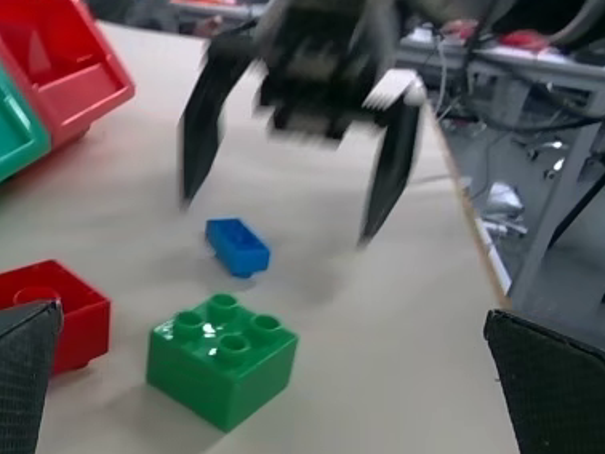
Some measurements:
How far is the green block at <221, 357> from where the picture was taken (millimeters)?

177 mm

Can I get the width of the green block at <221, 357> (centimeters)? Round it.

4 cm

